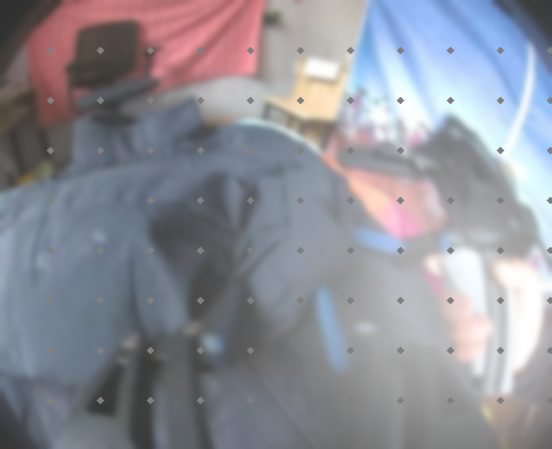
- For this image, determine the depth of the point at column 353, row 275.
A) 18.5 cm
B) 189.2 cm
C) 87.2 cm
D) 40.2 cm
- A) 18.5 cm
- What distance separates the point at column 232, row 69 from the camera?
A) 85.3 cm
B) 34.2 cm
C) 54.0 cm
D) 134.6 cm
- D) 134.6 cm
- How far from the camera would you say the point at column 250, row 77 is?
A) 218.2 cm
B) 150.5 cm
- B) 150.5 cm
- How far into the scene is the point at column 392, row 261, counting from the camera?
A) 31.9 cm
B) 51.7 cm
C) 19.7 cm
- C) 19.7 cm
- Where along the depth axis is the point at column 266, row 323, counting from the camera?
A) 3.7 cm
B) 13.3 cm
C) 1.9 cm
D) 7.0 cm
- B) 13.3 cm
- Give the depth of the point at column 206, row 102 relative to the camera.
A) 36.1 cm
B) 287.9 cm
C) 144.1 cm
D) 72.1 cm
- C) 144.1 cm
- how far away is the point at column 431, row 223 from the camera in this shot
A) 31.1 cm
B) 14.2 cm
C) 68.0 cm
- C) 68.0 cm
